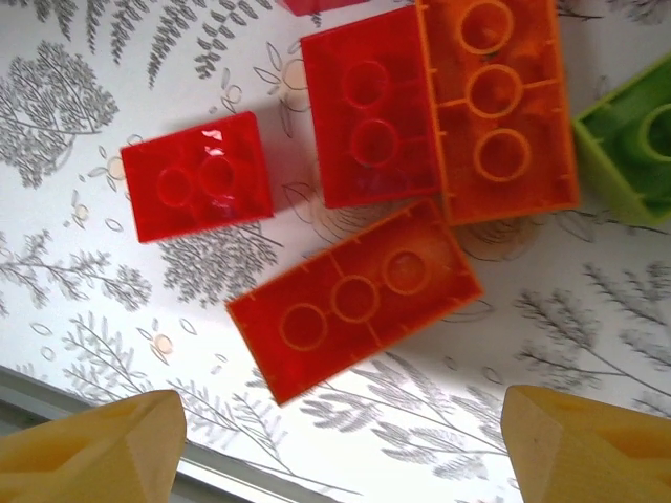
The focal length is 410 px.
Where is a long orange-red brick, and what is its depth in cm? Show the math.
Pixel: (351, 303)
Edges: (253, 355), (456, 244)
Apparent size = sqrt((456 - 253)^2 + (355 - 244)^2) = 231 px
Real size ≈ 6.3 cm
Depth = focal length * real size / apparent size = 410 * 6.3 / 231 = 11.2 cm
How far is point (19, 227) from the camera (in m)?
0.18
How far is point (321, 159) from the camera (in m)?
0.11
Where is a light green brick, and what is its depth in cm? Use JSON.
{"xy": [629, 147], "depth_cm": 9.8}
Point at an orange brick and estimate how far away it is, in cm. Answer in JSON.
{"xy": [499, 105], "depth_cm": 10.4}
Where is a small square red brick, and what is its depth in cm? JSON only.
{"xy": [195, 177], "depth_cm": 12.7}
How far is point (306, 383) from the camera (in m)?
0.11
